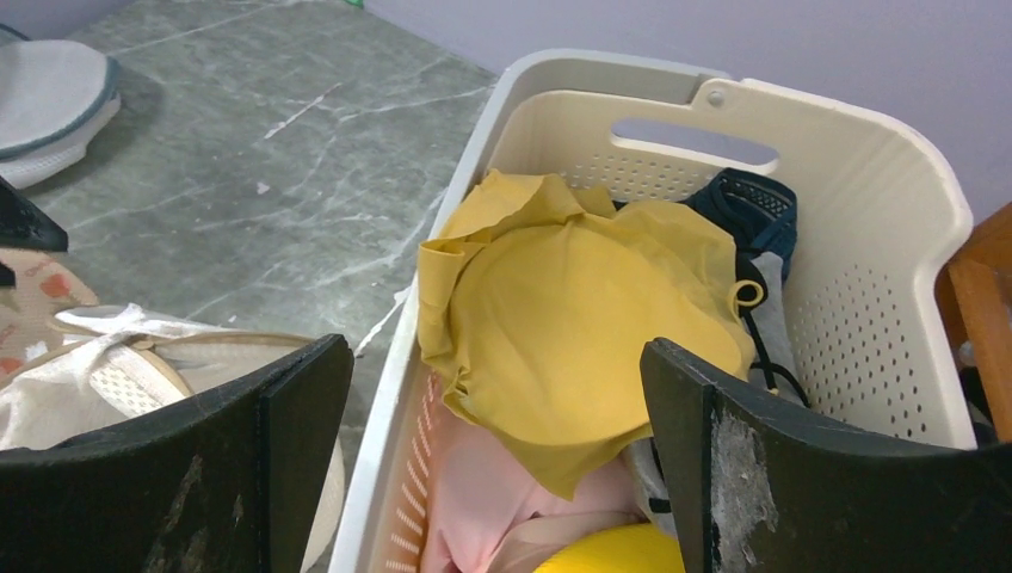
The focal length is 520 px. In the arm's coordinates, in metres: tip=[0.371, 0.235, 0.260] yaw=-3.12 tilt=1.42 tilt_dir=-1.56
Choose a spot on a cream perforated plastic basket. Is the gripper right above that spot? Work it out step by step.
Cream perforated plastic basket: at (835, 119)
Where the gripper would land: (487, 413)
Gap right in the image ≈ 0.205 m
Gap up in the image ≈ 0.186 m
Image right, in the arm's axes = (cos(yaw), sin(yaw)) = (cos(-3.12), sin(-3.12)) = (-1.000, -0.022)
Image up, in the arm's axes = (-sin(yaw), cos(yaw)) = (0.022, -1.000)
Move = gap right × image right + gap up × image up = 0.205 × (-1.000, -0.022) + 0.186 × (0.022, -1.000) = (-0.201, -0.191) m
Goal = tip + move = (0.371, 0.235) + (-0.201, -0.191) = (0.170, 0.044) m
Distance to move = √((-0.201)² + (-0.191)²) = 0.277 m
Lined up (within 0.02 m)? 0.277 ≥ 0.02, so no
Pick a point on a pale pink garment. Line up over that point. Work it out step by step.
Pale pink garment: at (489, 501)
Where the gripper would land: (487, 413)
Gap right in the image ≈ 0.005 m
Gap up in the image ≈ -0.022 m
Image right, in the arm's axes = (cos(yaw), sin(yaw)) = (cos(-3.12), sin(-3.12)) = (-1.000, -0.022)
Image up, in the arm's axes = (-sin(yaw), cos(yaw)) = (0.022, -1.000)
Move = gap right × image right + gap up × image up = 0.005 × (-1.000, -0.022) + (-0.022) × (0.022, -1.000) = (-0.005, 0.022) m
Goal = tip + move = (0.371, 0.235) + (-0.005, 0.022) = (0.366, 0.257) m
Distance to move = √((-0.005)² + 0.022²) = 0.023 m
Lined up already (within 0.02 m)? 0.023 ≥ 0.02, so no
